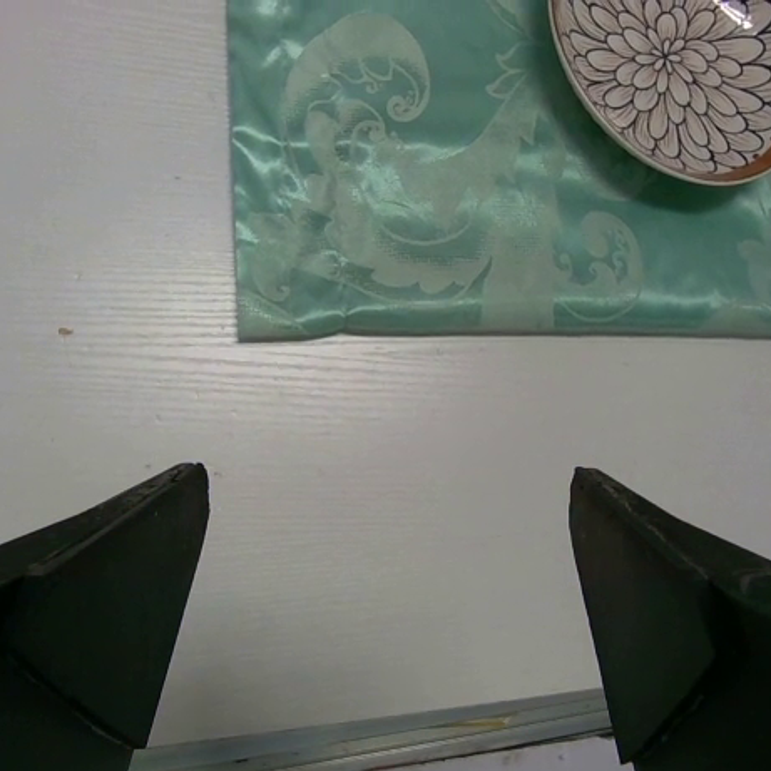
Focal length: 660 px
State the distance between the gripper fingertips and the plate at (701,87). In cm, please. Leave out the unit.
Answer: 43.8
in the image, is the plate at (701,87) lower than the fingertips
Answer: no
